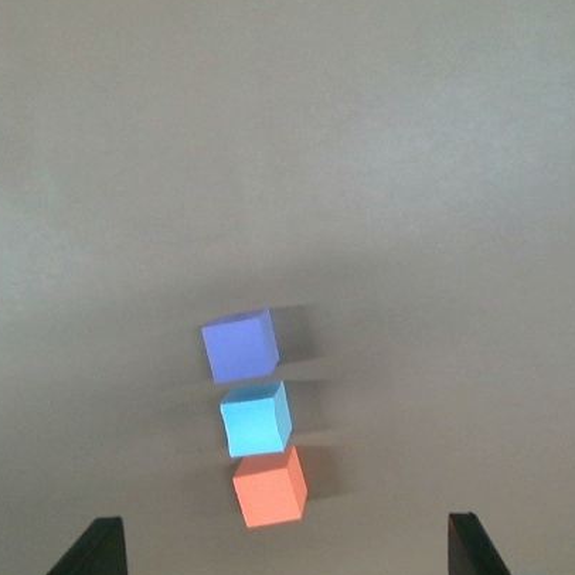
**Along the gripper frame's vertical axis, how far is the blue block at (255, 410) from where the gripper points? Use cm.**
Down by 7.5 cm

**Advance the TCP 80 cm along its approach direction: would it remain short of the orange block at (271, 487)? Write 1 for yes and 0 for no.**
0

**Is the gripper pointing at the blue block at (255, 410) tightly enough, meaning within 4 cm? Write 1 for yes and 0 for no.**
0

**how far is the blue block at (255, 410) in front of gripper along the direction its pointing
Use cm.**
Approx. 39.5 cm

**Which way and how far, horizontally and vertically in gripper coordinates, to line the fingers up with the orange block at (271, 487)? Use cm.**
Left by 4.2 cm; down by 16.6 cm

